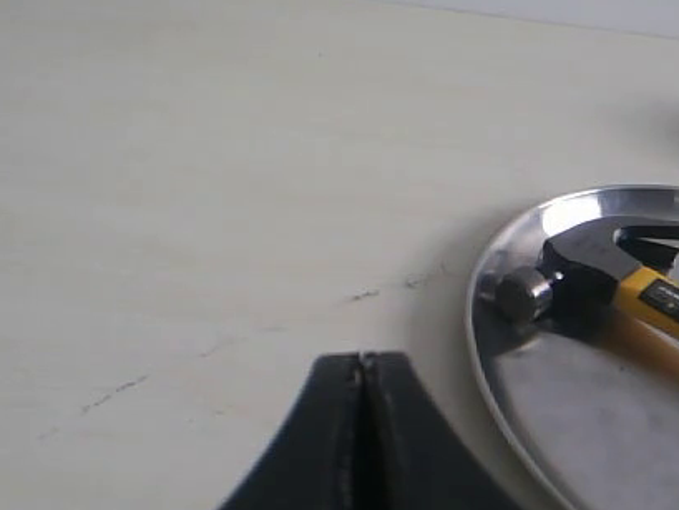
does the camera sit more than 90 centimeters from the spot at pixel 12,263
No.

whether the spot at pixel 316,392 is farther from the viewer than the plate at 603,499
No.

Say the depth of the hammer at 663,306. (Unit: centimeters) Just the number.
33

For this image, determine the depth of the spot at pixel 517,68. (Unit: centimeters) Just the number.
57

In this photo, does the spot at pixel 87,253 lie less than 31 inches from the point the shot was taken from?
Yes.

